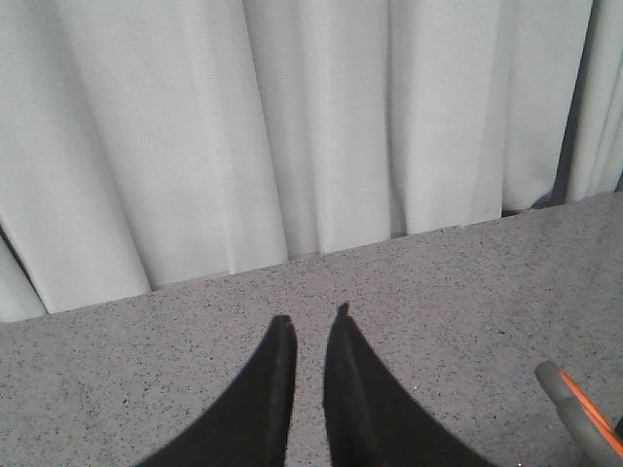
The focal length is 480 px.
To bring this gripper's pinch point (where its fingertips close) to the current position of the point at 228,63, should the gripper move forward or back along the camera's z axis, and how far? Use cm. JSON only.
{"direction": "forward", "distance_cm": 29.2}

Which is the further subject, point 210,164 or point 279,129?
point 279,129

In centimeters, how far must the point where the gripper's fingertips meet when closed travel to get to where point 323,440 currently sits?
30.9

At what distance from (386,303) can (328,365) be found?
40.7cm

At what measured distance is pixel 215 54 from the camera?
1.311ft

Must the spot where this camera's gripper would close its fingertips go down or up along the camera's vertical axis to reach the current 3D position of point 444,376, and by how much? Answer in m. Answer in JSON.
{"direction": "down", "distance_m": 0.111}

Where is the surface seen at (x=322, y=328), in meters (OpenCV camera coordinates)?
(0.010, 0.114, 0.480)

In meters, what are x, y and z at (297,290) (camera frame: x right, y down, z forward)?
(-0.016, 0.083, 0.523)

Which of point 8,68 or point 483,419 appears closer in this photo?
point 8,68

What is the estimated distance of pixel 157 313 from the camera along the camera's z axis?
50.3cm

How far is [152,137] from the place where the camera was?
0.472 metres

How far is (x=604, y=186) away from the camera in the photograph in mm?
672

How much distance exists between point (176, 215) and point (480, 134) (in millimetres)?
344

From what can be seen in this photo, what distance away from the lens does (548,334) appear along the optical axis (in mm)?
464

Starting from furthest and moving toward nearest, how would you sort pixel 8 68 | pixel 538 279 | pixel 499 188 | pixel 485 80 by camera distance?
pixel 499 188, pixel 538 279, pixel 485 80, pixel 8 68

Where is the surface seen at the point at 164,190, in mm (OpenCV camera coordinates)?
(-155, -25, 504)

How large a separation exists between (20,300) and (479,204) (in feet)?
1.713

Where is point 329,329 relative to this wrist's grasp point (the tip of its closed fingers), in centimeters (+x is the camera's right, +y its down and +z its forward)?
(1.8, 8.2, 36.2)

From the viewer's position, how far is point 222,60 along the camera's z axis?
404 mm

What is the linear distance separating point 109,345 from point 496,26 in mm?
483

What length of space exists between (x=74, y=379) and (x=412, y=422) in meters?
0.453

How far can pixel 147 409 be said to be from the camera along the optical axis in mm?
415

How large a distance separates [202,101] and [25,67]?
13.5 cm

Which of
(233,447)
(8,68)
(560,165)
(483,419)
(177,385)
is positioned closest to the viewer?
(233,447)

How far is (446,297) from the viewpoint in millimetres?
508

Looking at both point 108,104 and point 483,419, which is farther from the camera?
point 108,104

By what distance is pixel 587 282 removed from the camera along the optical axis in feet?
1.700
